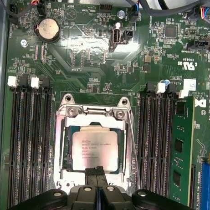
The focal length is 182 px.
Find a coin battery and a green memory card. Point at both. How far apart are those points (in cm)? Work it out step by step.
Coin battery: at (48, 28), depth ≈ 17.3 cm
Green memory card: at (179, 146), depth ≈ 16.3 cm
Offset across the image ≈ 16.4 cm
Depth offset = 17.3 - 16.3 = 1.0 cm
Distance = √(offset across the image² + depth offset²) = √(16.4² + 1.0²) = 16.4 cm
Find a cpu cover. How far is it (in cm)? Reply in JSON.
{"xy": [62, 146], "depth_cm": 17.4}
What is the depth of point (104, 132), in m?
0.17
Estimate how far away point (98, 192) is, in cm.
11.1
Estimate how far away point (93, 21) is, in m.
0.18
